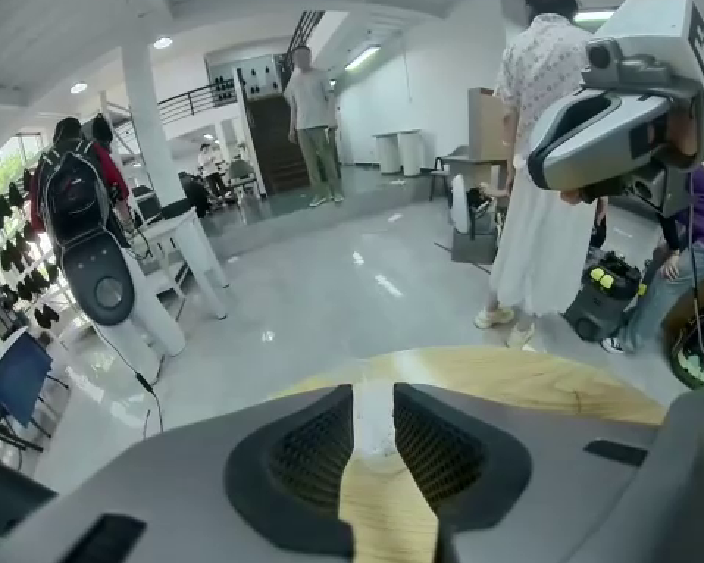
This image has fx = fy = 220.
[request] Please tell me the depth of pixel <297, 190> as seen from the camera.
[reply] Measured from the camera, pixel <297, 190> is 3757 mm away.
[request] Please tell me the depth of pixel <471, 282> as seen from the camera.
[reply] Measured from the camera, pixel <471, 282> is 1408 mm away.
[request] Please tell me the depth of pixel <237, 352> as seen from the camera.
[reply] Measured from the camera, pixel <237, 352> is 1270 mm away.
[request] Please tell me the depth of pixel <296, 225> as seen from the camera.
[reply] Measured from the camera, pixel <296, 225> is 2628 mm away.
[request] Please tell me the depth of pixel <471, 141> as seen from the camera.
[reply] Measured from the camera, pixel <471, 141> is 1537 mm away.
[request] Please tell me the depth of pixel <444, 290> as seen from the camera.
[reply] Measured from the camera, pixel <444, 290> is 1404 mm away.
